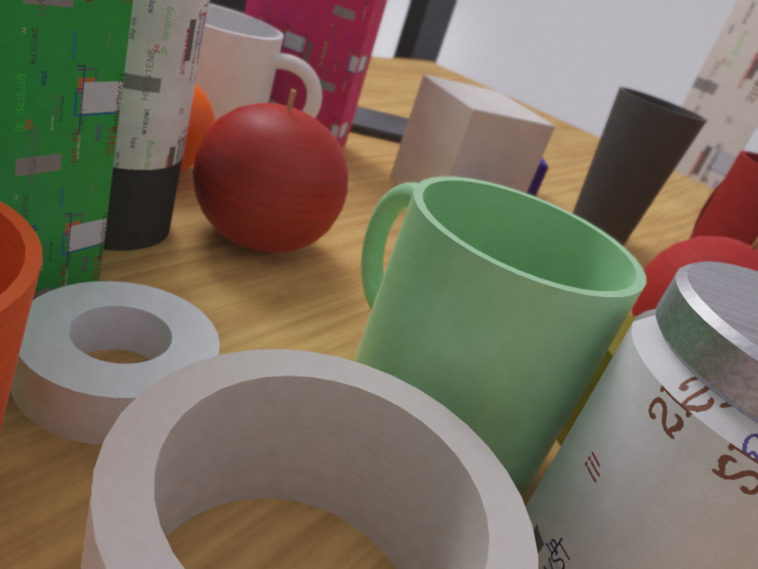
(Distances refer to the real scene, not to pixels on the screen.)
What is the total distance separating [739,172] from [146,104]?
32.9cm

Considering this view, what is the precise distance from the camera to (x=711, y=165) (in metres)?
1.482

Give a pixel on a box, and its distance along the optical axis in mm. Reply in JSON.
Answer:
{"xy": [470, 136], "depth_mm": 419}

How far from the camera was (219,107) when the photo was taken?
1.387ft

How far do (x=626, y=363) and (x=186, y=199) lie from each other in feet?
0.860

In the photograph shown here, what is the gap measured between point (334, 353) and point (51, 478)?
12.1 centimetres

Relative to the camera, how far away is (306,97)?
0.485 metres

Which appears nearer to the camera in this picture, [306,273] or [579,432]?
[579,432]

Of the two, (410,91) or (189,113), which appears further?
(410,91)

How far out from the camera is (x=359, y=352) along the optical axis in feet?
0.765

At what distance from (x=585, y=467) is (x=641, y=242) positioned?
1.361 feet

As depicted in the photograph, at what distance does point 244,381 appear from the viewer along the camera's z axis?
16.9 cm

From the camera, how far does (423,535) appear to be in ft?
0.593

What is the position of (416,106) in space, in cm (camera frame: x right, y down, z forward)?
(2.7, -12.7, 46.8)

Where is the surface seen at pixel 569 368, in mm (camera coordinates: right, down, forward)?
(57, 25, 195)

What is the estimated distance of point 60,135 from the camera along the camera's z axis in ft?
0.700

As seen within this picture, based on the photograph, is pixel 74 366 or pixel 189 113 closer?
pixel 74 366

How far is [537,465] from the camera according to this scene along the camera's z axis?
22.4cm
